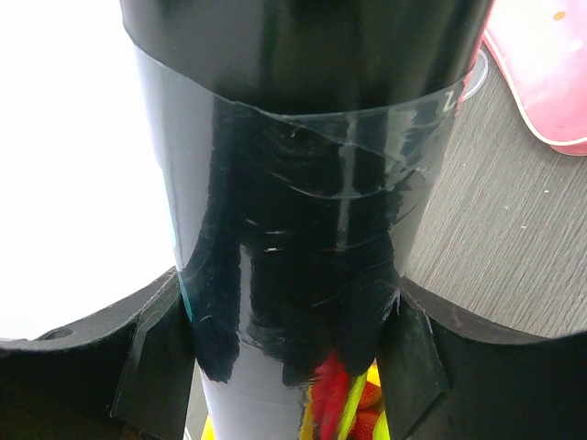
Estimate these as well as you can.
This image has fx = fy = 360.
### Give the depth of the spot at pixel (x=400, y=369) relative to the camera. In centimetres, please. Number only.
9.9

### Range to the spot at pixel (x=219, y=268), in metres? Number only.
0.081

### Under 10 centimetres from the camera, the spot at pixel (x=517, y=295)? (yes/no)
No.

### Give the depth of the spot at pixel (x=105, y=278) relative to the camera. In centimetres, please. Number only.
67.7

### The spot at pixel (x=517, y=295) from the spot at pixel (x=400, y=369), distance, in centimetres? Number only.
24.6

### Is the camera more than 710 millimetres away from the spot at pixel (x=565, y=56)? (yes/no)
No.

